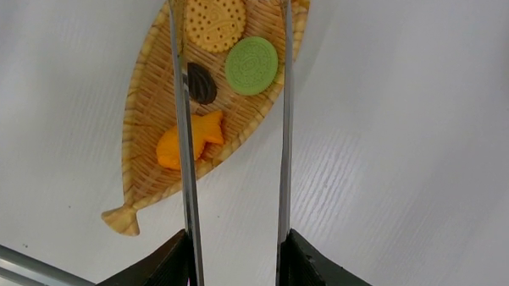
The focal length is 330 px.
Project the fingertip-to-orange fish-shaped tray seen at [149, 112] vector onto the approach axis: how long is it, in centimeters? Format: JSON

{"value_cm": 13.7}

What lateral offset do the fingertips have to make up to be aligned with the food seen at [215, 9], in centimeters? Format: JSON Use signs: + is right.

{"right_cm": -1.7}

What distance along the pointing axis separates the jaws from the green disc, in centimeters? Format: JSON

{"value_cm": 15.5}

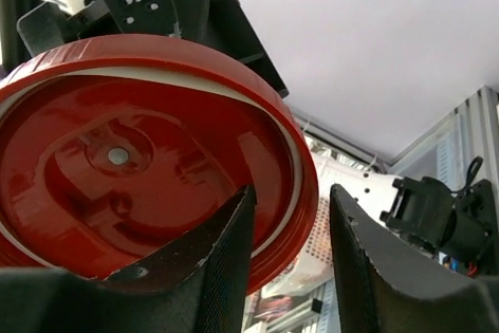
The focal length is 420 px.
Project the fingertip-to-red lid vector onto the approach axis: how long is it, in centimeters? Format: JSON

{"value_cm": 0.5}

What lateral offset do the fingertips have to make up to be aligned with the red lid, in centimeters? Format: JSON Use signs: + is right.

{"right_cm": -5.7}

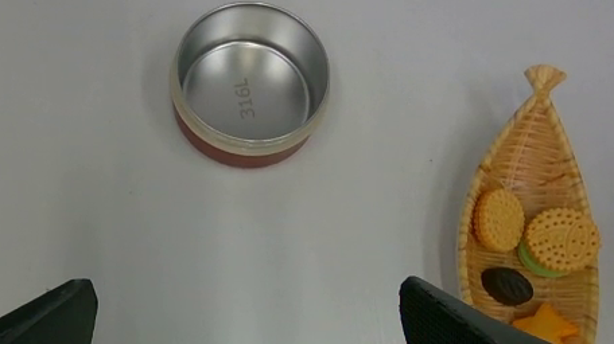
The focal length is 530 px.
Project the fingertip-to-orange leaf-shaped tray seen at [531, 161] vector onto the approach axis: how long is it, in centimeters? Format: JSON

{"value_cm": 21.5}

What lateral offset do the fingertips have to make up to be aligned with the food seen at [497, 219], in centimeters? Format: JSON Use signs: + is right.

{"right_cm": 18.5}

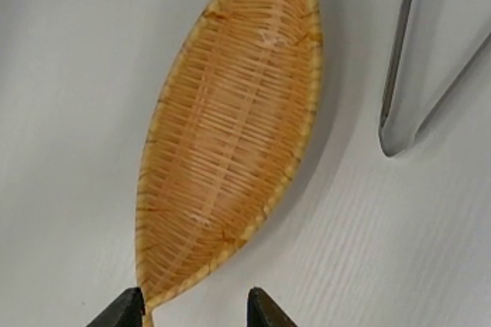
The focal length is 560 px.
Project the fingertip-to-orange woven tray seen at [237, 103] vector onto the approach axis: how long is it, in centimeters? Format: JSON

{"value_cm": 22.0}

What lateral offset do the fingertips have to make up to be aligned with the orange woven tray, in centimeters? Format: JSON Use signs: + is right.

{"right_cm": 2.7}

